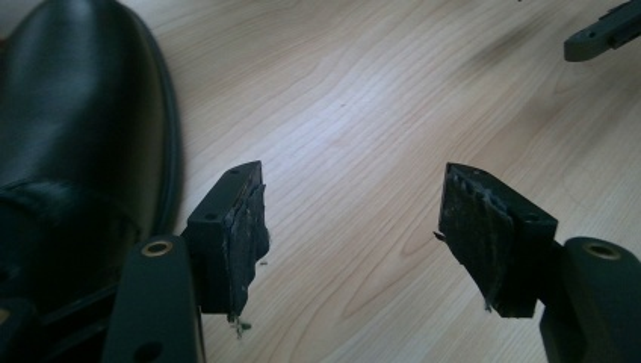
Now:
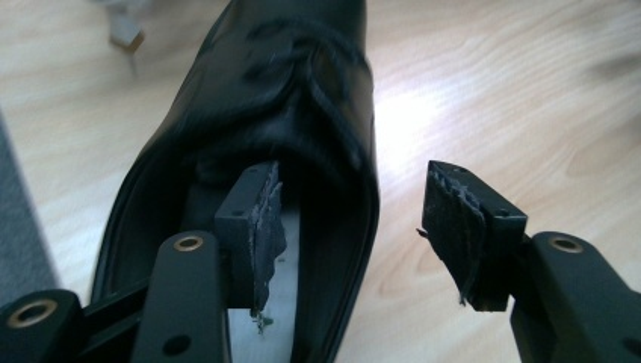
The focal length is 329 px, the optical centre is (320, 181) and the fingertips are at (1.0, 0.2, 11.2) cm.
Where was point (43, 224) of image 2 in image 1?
out of view
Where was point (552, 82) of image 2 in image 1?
[430, 84]
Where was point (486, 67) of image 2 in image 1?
[348, 86]
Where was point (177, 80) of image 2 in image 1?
out of view
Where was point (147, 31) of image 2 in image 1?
out of view
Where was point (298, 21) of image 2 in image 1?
out of view
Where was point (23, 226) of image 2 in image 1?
out of view
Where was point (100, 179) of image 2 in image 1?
out of view
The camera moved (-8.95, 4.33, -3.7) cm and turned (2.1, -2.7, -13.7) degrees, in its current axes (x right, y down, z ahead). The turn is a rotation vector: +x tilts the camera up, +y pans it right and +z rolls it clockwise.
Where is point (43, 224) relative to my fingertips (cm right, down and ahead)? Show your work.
Match in image 1: out of view, so can't triangulate
Estimated depth ≈ 16.6 cm
Right of the camera ≈ -14.2 cm
Down from the camera ≈ 2.2 cm
Offset = (right, down, depth) − fingertips = (-14.2, 2.2, 16.6) − (1.0, 0.2, 11.2) = (-15.2, 2.0, 5.4) cm
Between the fingers? no
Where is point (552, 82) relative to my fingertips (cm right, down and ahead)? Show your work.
Match in image 1: (430, 84)
Lens distortion: small
Without the rotation = (430, 84) rotated by (-2.1, 2.7, 13.7) degrees = (465, 126)
Shift in x = 465 − 552 = -87 px
Pixels from centre = 465 − 320 = 145 px
Depth = (focal length × move right − pixels from centre × move ahead) ÷ shift = (329 × (-8.95) − 145 × (-3.7)) ÷ (-87) = (-2944.55 − (-536.5)) ÷ (-87) = -2408.05 ÷ (-87) = 27.7 cm
Right of the camera ≈ 19.8 cm
Down from the camera ≈ -8.4 cm
Offset = (right, down, depth) − fingertips = (19.8, -8.4, 27.7) − (1.0, 0.2, 11.2) = (18.8, -8.6, 16.5) cm
Between the fingers? no
